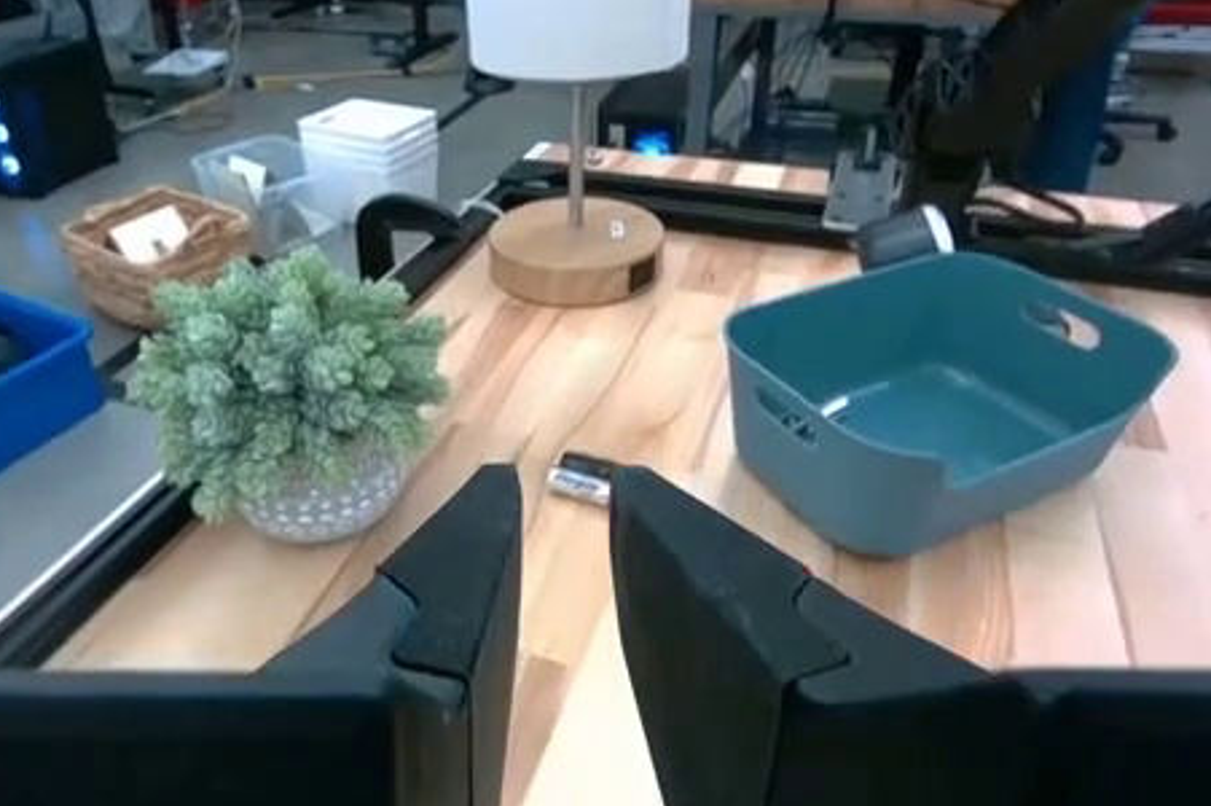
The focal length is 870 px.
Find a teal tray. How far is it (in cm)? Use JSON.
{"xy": [943, 385], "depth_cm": 53.6}
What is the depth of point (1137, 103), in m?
3.35
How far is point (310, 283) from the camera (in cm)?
40.6
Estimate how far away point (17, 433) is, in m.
1.95
